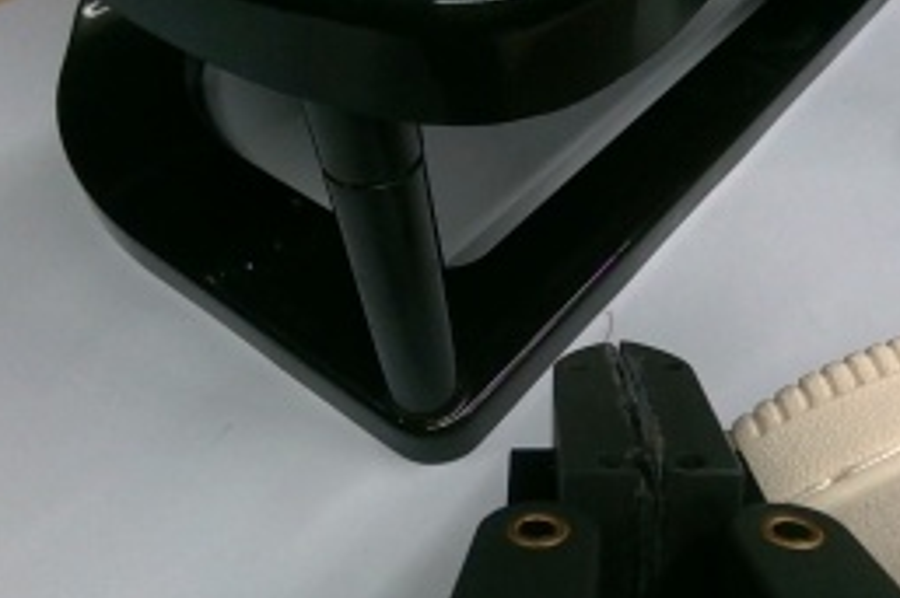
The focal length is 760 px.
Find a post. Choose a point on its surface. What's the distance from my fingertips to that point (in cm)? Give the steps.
Where the fingertips would meet: at (618, 400), depth ≈ 11.2 cm
Post: at (386, 267), depth ≈ 12.9 cm
Forward = object depth - fingertip depth = 12.9 - 11.2 = 1.7 cm
Right of the fingertips ≈ -3.8 cm
Down from the fingertips ≈ -2.2 cm
Total distance = sqrt(forward^2 + right^2 + down^2) = sqrt(1.7^2 + (-3.8)^2 + (-2.2)^2) = 4.7 cm
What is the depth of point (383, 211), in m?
0.119
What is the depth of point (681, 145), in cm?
21.8
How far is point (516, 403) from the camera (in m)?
0.183
